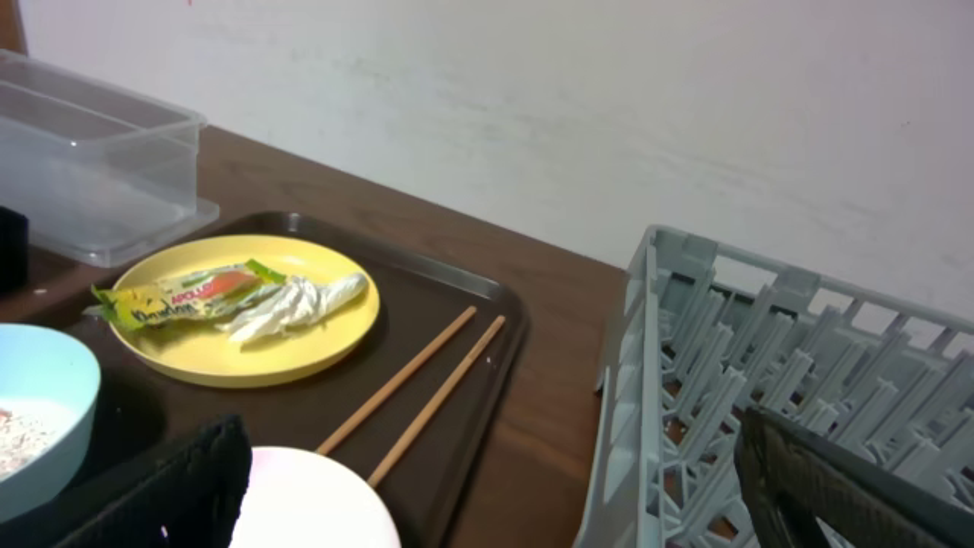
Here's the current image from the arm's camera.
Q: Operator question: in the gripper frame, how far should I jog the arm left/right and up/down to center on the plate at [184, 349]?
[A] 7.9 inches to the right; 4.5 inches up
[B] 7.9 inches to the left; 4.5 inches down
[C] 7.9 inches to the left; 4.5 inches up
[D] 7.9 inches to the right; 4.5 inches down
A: [B] 7.9 inches to the left; 4.5 inches down
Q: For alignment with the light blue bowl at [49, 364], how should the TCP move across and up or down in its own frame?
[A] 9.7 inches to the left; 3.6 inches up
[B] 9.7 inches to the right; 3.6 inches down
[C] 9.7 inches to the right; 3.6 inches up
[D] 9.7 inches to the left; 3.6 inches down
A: [D] 9.7 inches to the left; 3.6 inches down
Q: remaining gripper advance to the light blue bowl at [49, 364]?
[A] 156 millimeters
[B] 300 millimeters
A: [A] 156 millimeters
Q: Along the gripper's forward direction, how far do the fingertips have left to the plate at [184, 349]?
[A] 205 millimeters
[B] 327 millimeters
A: [A] 205 millimeters
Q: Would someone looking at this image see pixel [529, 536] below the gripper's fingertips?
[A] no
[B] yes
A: [B] yes
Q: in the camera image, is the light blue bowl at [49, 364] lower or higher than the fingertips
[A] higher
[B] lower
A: [A] higher
